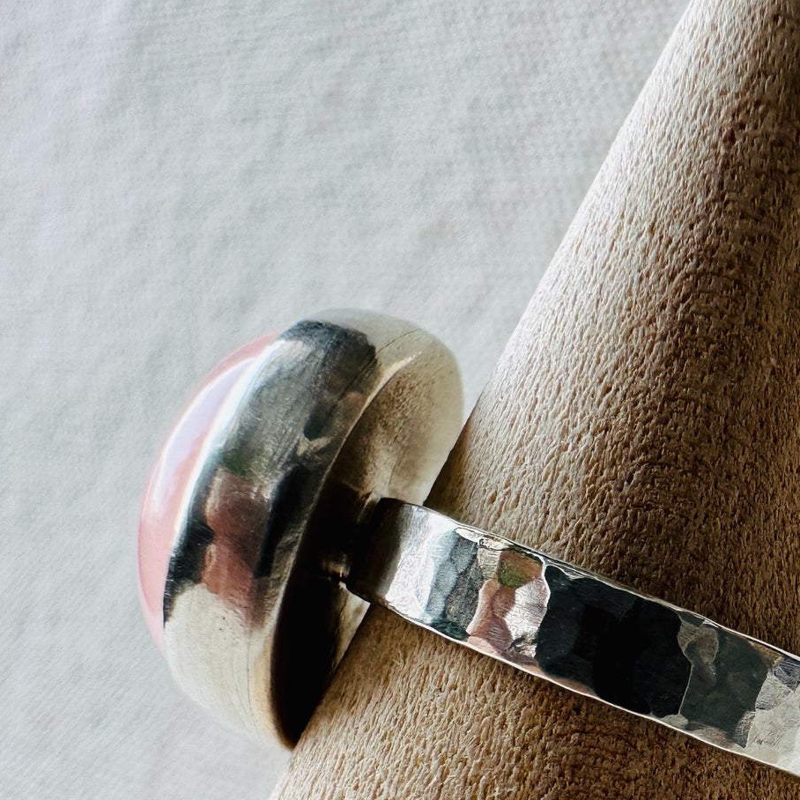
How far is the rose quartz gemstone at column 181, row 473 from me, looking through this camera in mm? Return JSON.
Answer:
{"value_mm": 66}
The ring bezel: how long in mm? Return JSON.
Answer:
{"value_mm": 14}
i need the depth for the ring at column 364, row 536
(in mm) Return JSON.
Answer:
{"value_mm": 66}
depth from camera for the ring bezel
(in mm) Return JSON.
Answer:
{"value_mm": 64}
